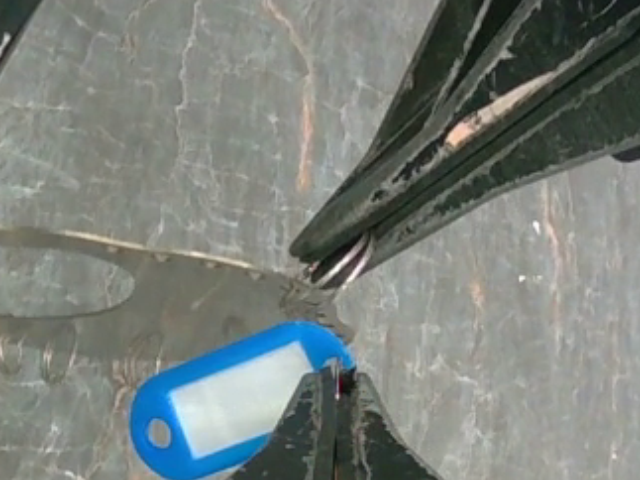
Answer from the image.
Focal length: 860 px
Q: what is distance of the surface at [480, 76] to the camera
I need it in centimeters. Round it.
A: 16 cm.
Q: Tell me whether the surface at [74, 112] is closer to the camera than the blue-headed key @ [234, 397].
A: Nope.
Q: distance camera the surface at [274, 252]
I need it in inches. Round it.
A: 18 in.
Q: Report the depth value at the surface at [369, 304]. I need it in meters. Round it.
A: 0.51 m.
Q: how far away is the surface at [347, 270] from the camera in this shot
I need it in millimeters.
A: 173 mm.
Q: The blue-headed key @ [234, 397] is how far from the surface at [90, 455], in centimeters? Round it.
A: 24 cm.
